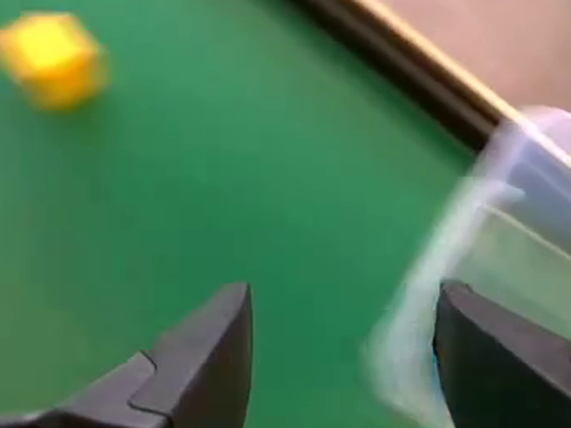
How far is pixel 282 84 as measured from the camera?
0.311 meters

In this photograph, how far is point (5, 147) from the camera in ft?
0.898

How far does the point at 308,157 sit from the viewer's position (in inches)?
11.71

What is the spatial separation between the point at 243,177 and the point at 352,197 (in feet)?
0.195

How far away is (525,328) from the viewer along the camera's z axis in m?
0.079

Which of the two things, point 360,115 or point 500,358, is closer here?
point 500,358

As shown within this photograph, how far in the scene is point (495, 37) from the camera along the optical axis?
57.00 inches

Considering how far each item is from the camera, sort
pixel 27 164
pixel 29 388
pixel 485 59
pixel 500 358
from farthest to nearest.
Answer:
pixel 485 59
pixel 27 164
pixel 29 388
pixel 500 358

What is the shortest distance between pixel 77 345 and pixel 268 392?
90mm

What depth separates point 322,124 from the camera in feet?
1.004

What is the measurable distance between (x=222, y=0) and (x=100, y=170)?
0.424ft

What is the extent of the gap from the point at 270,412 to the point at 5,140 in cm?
18.8

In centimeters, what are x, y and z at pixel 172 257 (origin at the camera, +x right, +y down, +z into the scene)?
(-5.6, 2.1, 26.8)

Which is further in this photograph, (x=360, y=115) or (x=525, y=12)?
(x=525, y=12)

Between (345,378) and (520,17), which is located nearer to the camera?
(345,378)

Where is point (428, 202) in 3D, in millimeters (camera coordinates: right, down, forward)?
(80, -7, 298)

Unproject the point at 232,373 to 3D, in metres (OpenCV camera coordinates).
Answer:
(-0.008, 0.025, 0.085)

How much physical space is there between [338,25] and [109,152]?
15.4 centimetres

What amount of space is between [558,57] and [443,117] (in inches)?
53.98

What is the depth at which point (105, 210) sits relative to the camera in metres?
0.271

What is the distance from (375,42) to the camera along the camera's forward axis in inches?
12.47

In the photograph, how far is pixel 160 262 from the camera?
10.47 inches

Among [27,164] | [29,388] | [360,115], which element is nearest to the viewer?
[29,388]
